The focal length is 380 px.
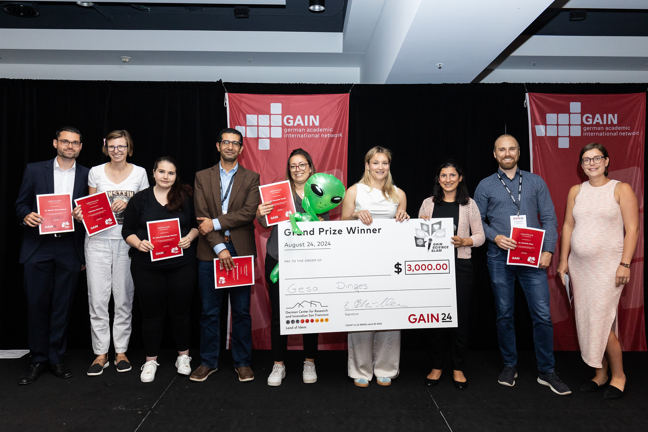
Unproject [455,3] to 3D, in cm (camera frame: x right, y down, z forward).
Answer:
(83, -134, 243)

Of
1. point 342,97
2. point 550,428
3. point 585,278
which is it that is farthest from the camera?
point 342,97

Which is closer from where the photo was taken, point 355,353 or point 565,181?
point 355,353

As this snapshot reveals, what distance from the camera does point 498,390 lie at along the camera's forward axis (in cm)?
254

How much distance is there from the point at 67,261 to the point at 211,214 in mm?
1103

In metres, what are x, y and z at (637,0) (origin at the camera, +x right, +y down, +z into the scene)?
(2.73, -1.87, 3.33)

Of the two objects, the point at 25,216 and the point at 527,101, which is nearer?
the point at 25,216

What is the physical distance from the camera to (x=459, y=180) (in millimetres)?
2538

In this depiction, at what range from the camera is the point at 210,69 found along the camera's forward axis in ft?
15.0

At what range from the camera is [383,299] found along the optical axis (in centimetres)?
239

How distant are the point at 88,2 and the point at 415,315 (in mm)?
3938

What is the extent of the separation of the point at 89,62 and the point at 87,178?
96.1 inches

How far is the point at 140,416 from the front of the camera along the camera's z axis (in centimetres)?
220

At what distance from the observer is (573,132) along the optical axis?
11.1ft

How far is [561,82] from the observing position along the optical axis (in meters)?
4.58

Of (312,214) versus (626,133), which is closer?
(312,214)

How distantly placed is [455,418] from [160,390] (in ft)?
6.06

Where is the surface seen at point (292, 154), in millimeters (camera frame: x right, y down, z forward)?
(-212, -419, 2620)

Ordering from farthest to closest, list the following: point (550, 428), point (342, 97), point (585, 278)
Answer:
point (342, 97) → point (585, 278) → point (550, 428)

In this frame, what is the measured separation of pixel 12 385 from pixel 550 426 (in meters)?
3.38

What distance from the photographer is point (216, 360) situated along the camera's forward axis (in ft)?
8.99

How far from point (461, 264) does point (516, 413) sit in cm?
92

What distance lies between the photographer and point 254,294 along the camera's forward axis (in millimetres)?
3346
